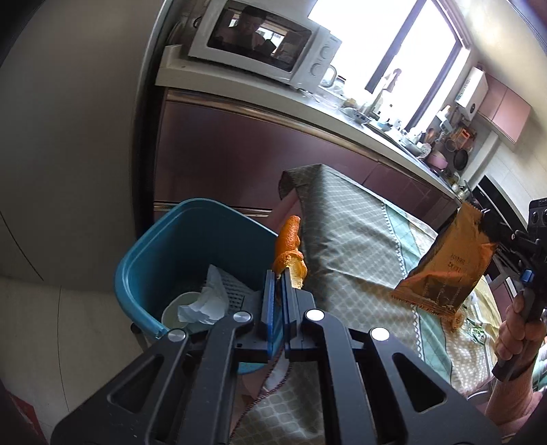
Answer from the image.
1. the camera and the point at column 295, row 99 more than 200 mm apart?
Yep.
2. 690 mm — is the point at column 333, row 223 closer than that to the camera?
Yep.
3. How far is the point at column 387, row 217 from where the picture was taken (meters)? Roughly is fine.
0.40
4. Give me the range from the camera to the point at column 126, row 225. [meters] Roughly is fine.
0.44
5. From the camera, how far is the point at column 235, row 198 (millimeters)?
629
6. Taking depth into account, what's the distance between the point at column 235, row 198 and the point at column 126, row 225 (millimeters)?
328
